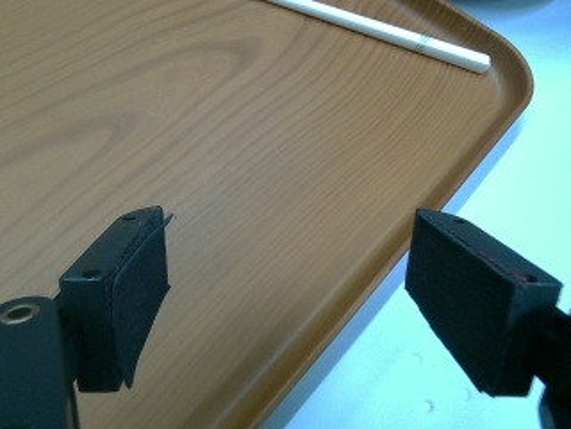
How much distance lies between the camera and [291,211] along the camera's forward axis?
15.8 cm

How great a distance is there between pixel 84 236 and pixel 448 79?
0.615ft

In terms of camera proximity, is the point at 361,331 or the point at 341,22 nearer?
the point at 361,331

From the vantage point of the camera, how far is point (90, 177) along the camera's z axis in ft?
0.488

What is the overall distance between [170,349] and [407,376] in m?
0.084

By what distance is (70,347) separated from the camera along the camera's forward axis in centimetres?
6.1

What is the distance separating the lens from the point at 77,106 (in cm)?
16.2

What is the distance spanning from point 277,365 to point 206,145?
0.093m

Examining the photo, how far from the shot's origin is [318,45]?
0.200m

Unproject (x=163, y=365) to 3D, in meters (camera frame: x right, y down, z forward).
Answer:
(-0.041, 0.050, 0.125)

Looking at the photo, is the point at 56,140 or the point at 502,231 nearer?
the point at 56,140

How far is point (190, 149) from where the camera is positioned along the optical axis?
16.2cm

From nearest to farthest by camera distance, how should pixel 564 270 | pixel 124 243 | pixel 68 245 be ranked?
pixel 124 243 < pixel 68 245 < pixel 564 270

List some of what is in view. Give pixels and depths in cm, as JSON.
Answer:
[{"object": "wooden tray", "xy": [138, 115], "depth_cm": 16.5}]

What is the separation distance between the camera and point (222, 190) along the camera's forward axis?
15.7 cm

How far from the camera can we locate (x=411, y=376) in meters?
0.141

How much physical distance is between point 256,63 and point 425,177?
9.6cm

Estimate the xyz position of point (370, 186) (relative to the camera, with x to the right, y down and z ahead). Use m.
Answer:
(0.036, -0.012, 0.169)
